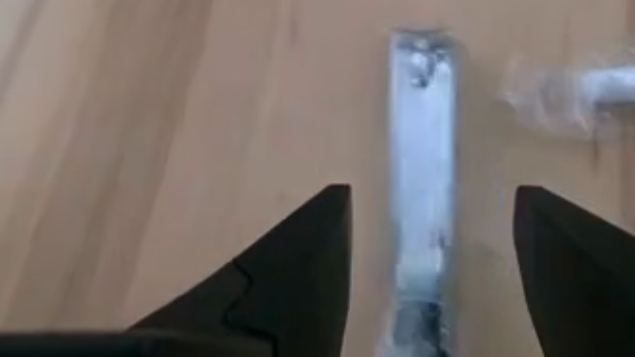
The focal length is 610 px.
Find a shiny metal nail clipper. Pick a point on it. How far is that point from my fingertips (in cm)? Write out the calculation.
Where the fingertips would meet: at (437, 218), depth ≈ 11.0 cm
Shiny metal nail clipper: at (416, 354), depth ≈ 12.7 cm
Ahead = object depth - fingertip depth = 12.7 - 11.0 = 1.7 cm
Right of the fingertips ≈ -0.3 cm
Down from the fingertips ≈ 3.1 cm
Straight-line distance = √(ahead² + right² + down²) = √(1.7² + (-0.3)² + 3.1²) = 3.5 cm
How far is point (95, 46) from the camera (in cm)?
16.3
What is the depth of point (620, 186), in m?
0.140
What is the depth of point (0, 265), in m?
0.140
